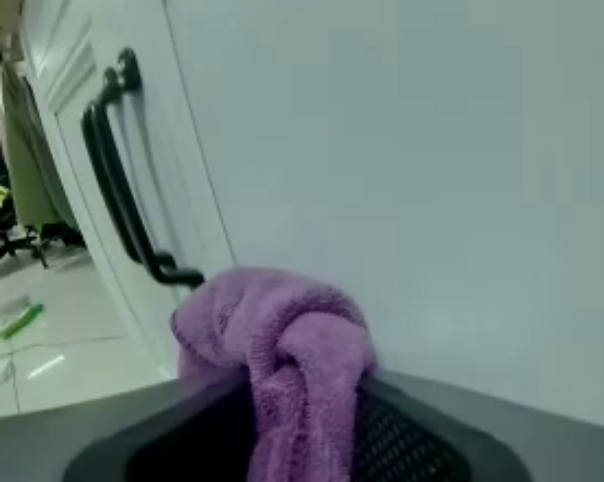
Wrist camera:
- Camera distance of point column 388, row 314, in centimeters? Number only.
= 8.7
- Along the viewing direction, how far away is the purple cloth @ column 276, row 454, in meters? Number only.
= 0.094
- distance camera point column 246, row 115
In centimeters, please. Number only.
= 9.1
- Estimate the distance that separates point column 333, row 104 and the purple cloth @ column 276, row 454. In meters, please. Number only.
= 0.101
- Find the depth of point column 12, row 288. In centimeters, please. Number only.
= 162.1
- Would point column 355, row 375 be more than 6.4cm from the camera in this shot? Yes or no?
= Yes.
